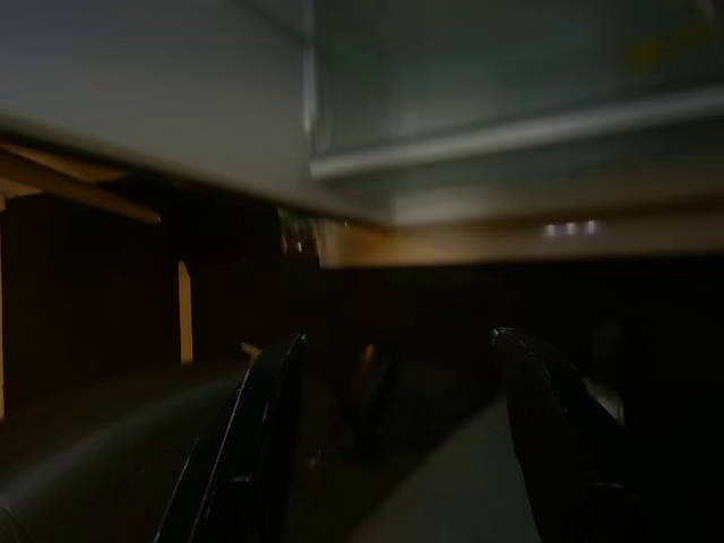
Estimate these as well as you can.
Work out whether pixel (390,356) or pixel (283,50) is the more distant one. pixel (390,356)
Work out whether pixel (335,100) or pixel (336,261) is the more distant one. pixel (336,261)
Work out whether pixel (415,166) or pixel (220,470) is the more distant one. pixel (415,166)
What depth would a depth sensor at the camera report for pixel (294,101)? around 15.2 in
